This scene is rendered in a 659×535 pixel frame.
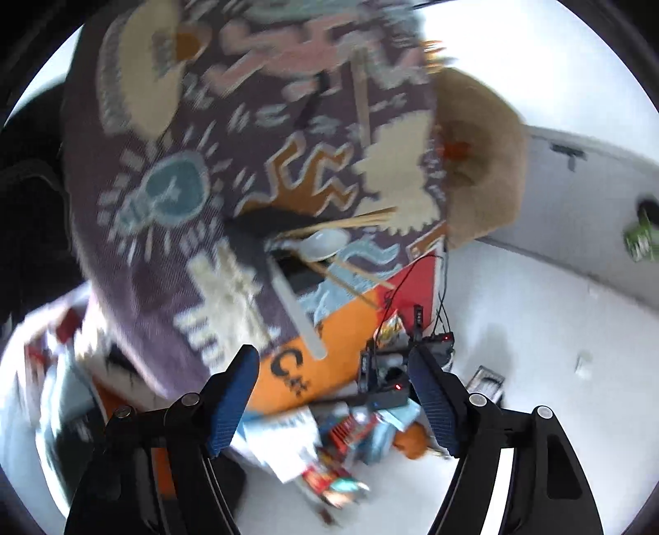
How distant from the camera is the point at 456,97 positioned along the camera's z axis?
510 millimetres

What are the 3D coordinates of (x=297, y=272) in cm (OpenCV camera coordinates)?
(-3.2, -1.0, 22.4)

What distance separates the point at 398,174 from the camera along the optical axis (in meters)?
0.429

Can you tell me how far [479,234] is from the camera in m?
0.613

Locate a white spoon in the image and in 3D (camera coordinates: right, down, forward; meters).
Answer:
[323, 243], at (-0.008, -0.032, 0.205)

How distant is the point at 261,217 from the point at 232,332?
6.78 inches

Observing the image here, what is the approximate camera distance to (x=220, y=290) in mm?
303

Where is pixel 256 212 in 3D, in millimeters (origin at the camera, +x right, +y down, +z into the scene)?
(-90, -83, 280)

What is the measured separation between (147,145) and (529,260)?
1878mm

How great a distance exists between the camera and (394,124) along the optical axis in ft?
1.261

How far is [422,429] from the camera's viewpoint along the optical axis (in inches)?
22.63

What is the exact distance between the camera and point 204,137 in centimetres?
22.6

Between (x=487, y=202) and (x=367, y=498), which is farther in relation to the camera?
(x=487, y=202)

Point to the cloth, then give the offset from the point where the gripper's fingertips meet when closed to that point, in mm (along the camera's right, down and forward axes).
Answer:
(164, 246), offset (-195, -79, 114)

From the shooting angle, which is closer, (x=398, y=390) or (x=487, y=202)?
(x=398, y=390)

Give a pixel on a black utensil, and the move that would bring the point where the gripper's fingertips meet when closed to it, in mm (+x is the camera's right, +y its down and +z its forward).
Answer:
(263, 224), offset (-65, -90, 93)

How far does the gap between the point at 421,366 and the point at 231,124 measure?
30.7 cm

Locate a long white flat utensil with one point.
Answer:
(297, 309)

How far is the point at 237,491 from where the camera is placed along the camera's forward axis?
471mm

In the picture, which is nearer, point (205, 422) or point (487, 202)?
point (205, 422)

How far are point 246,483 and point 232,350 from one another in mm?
508
